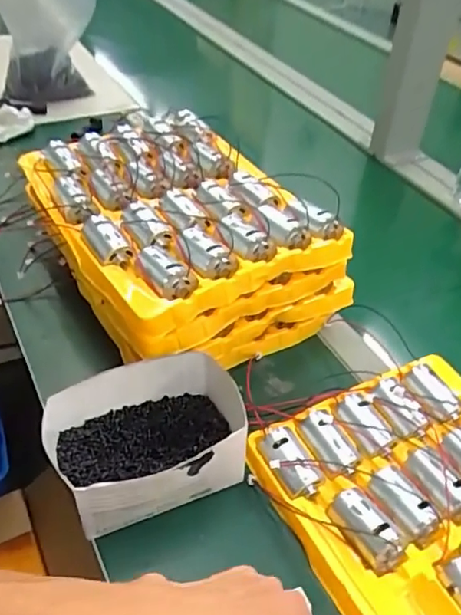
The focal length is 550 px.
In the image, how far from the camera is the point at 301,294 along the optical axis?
553mm

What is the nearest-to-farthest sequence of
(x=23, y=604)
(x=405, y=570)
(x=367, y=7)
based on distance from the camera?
1. (x=23, y=604)
2. (x=405, y=570)
3. (x=367, y=7)

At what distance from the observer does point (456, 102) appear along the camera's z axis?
1.387 meters

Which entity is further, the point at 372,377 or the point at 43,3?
the point at 43,3

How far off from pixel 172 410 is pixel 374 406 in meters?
0.189

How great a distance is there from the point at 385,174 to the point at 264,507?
721 mm

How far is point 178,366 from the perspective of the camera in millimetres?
488

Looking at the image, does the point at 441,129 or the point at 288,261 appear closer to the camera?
the point at 288,261

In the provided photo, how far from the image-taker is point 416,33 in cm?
87.1

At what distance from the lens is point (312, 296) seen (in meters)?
0.572

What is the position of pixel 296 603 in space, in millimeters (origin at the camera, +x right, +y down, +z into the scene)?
(39, 175, 313)

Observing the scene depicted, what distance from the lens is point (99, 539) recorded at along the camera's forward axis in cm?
44.0

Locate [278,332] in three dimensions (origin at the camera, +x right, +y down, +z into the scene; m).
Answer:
(0.053, 0.028, 0.595)

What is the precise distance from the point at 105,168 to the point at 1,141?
1.114 feet

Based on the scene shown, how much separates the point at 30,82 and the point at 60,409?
73.5 cm

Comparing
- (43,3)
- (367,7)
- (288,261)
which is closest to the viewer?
(288,261)

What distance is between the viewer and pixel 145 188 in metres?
0.605

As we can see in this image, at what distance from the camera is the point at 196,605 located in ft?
0.976

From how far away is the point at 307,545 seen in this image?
1.448 feet

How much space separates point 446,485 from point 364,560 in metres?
0.098

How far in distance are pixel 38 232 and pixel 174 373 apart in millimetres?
306

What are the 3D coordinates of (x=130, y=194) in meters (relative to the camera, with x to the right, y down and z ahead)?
(-0.103, -0.116, 0.584)
